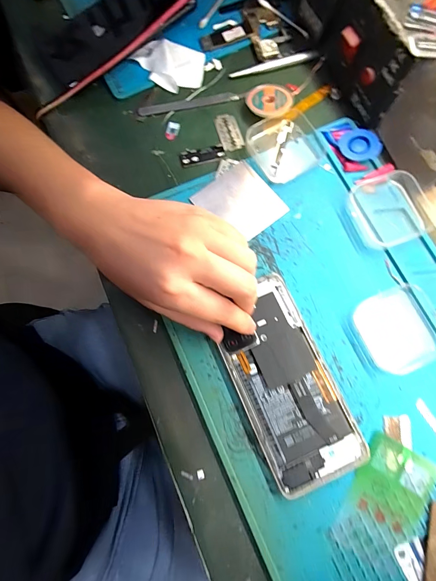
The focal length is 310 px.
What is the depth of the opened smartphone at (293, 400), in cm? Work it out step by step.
Edge pixels: (259, 279), (354, 469)
True size parallel to the image plane ~ 17.1 cm
Size in the image = sqrt((354 - 259)**2 + (469 - 279)**2) = 212 px
Distance from the camera = focal length * true size / size in the image = 310 * 17.1 / 212 = 25.0 cm
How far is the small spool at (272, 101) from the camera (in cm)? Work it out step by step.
Edge pixels: (245, 101), (293, 101)
True size parallel to the image plane ~ 4.9 cm
Size in the image = 293 - 245 = 48 px
Distance from the camera = focal length * true size / size in the image = 310 * 4.9 / 48 = 31.6 cm
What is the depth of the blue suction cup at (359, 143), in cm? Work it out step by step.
Edge pixels: (336, 146), (382, 146)
True size parallel to the image plane ~ 4.4 cm
Size in the image = 382 - 336 = 46 px
Distance from the camera = focal length * true size / size in the image = 310 * 4.4 / 46 = 29.7 cm
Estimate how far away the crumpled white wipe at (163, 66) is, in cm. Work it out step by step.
Edge pixels: (129, 57), (201, 84)
True size parallel to the image plane ~ 8.2 cm
Size in the image = sqrt((201 - 129)**2 + (84 - 57)**2) = 77 px
Distance from the camera = focal length * true size / size in the image = 310 * 8.2 / 77 = 33.0 cm
